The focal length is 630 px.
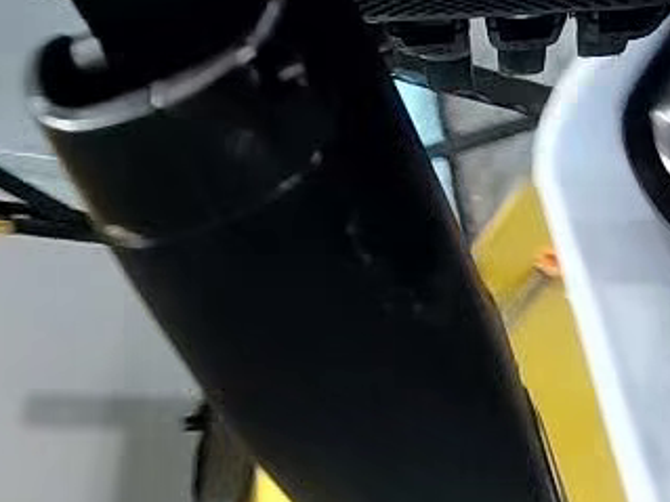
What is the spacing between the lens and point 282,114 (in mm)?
53

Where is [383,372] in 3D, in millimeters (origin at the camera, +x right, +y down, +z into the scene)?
(5, 13, 67)

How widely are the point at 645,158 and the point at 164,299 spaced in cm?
38.9

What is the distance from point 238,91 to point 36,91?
18 mm

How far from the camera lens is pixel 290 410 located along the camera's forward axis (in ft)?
0.228

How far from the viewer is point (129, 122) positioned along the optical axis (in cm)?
5.2

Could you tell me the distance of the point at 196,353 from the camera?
6.6 centimetres

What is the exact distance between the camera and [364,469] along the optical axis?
0.075 metres

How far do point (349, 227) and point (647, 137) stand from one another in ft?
1.251

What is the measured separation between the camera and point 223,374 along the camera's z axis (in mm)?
67

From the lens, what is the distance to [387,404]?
0.228 ft

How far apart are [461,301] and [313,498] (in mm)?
31

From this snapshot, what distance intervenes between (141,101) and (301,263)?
0.060 ft

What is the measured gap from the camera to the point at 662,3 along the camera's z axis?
0.211ft

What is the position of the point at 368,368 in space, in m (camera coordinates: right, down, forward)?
(0.004, 0.012, 0.066)

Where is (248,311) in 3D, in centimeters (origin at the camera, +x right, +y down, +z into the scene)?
(-0.8, 0.6, 6.2)

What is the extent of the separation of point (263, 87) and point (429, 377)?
0.035 meters

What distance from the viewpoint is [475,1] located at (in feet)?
0.218
